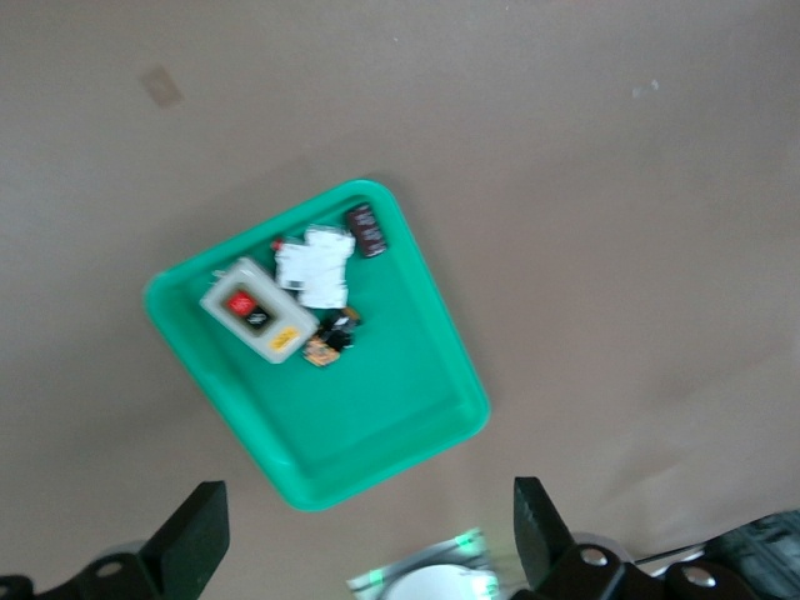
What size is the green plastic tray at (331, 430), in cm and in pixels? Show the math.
True size ≈ 26.5 cm
Edge pixels: (214, 405), (438, 293)
Apparent size = √((438 - 214)² + (405 - 293)²) = 250 px
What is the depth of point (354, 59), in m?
0.445
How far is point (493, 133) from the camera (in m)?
0.492
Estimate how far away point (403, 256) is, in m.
0.505
